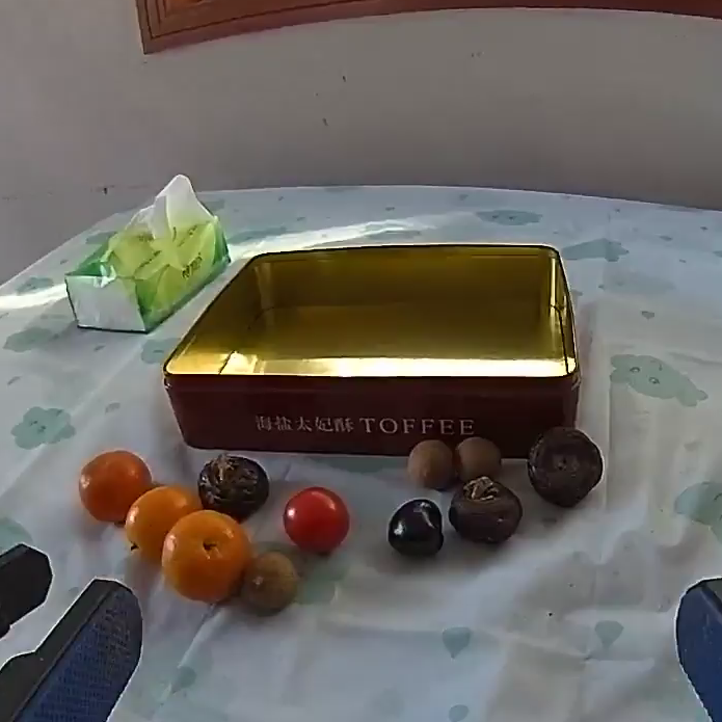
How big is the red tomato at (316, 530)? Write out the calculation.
True size ≈ 3.1 cm
Edge pixels: (316, 487), (316, 554)
Size in pixels = 554 - 487 = 67 px
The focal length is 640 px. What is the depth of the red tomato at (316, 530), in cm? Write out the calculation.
Depth = focal length × true size / size in pixels = 640 × 3.1 / 67 = 29.6 cm
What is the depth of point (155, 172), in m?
1.039
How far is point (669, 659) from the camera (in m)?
0.230
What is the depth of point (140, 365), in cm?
46.0
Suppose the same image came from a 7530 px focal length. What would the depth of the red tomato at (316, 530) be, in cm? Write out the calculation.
Depth = focal length × true size / size in pixels = 7530 × 3.1 / 67 = 348.4 cm
